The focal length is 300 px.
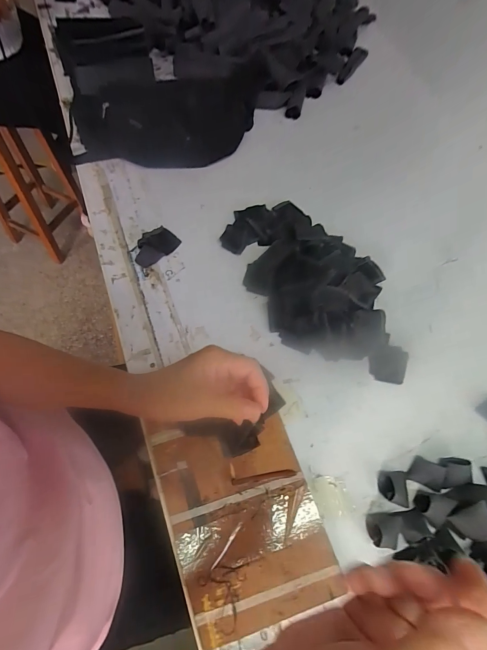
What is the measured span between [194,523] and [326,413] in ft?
0.77

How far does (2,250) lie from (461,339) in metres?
1.87

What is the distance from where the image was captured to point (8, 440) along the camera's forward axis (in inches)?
9.36

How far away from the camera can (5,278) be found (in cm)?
145.6

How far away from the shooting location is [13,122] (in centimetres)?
97.1

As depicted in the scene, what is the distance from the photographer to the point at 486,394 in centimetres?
49.1

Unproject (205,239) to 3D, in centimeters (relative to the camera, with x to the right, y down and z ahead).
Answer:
(-7.3, -14.3, 55.7)

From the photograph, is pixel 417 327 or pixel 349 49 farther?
pixel 349 49

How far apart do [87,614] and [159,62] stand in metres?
1.09

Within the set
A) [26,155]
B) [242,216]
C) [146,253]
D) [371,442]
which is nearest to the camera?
[371,442]

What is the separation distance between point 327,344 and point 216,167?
1.407 feet

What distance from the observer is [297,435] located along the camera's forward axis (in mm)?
412

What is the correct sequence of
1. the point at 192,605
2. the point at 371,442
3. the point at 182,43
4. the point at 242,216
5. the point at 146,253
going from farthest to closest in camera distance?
the point at 182,43, the point at 242,216, the point at 146,253, the point at 371,442, the point at 192,605

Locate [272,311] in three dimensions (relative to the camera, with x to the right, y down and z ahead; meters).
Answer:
(0.041, -0.014, 0.497)

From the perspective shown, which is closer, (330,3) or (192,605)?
(192,605)

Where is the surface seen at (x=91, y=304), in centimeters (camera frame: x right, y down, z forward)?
(-68.9, -8.1, 130.1)

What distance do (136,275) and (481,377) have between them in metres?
0.57

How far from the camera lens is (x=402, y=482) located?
0.41 metres

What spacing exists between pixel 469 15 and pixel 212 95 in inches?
35.06

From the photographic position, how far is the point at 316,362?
47.4cm

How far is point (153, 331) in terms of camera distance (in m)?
0.46

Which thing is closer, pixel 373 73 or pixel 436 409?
pixel 436 409

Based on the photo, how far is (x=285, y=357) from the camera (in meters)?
0.47
